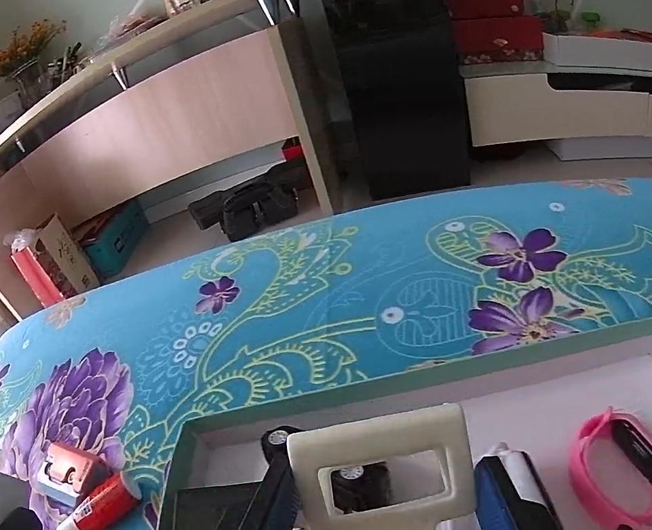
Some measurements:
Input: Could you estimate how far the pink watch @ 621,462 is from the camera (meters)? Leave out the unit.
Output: 0.148
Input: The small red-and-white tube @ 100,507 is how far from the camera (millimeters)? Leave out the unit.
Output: 206
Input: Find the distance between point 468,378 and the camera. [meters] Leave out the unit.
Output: 0.202
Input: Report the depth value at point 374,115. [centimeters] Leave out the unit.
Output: 117.2
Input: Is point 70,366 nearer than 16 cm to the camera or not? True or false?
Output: false
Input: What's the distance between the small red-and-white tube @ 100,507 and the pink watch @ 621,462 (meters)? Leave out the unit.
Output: 0.307
